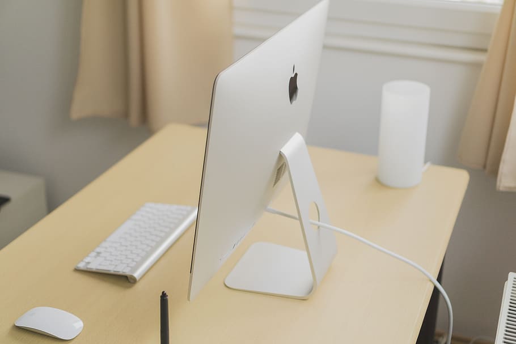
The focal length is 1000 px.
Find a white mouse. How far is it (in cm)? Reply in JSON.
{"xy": [51, 322], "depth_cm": 167.3}
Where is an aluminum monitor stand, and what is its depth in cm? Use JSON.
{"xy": [286, 259], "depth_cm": 187.3}
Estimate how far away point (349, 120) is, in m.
2.558
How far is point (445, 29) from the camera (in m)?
2.355
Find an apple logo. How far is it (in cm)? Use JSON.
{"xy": [293, 86], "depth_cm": 170.4}
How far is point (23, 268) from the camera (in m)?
1.823
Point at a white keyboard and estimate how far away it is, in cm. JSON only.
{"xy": [140, 240], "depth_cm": 189.4}
